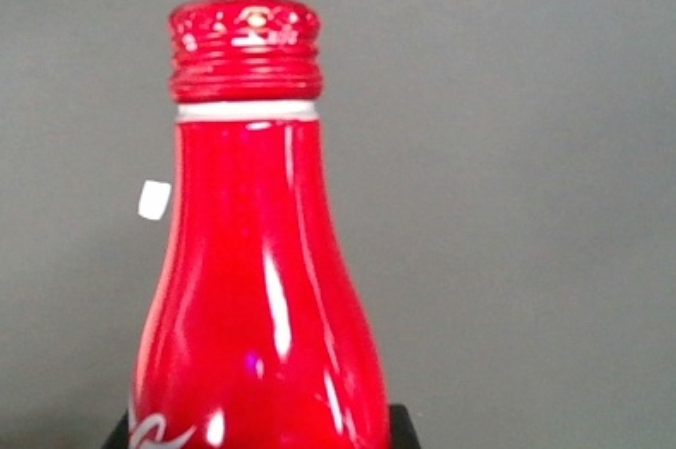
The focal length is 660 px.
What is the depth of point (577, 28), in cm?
50.5
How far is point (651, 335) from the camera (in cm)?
58.0
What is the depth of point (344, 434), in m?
0.115
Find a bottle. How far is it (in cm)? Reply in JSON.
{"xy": [256, 401], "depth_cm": 11.0}
